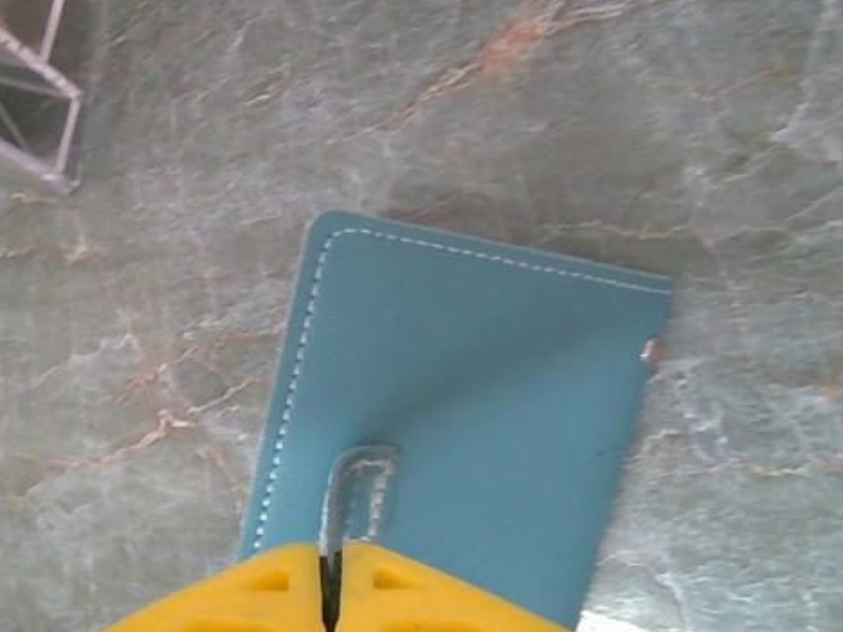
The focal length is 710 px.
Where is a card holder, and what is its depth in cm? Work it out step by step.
Pixel: (481, 362)
Opposite edges: (277, 380), (626, 454)
Size in the image = sqrt((626 - 277)^2 + (454 - 380)^2) = 357 px
Real size: about 9.3 cm
Depth = focal length * real size / size in the image = 710 * 9.3 / 357 = 18.5 cm
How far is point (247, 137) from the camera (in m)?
0.206
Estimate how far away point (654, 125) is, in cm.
15.4
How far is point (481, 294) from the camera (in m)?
0.170
